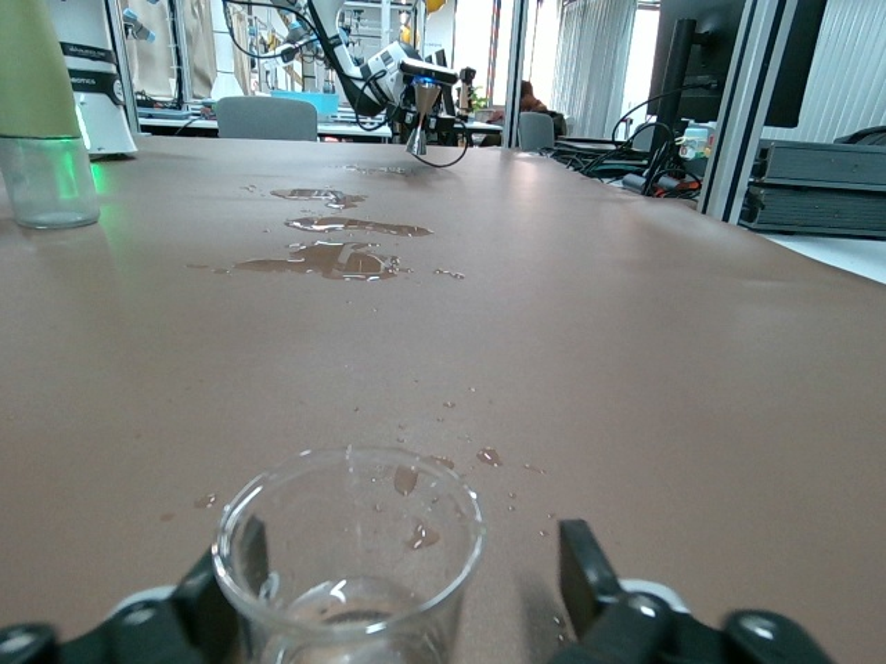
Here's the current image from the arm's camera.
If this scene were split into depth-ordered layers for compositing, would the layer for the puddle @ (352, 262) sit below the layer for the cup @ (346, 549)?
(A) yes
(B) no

(A) yes

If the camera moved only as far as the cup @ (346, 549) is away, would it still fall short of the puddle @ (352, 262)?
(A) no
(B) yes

(B) yes

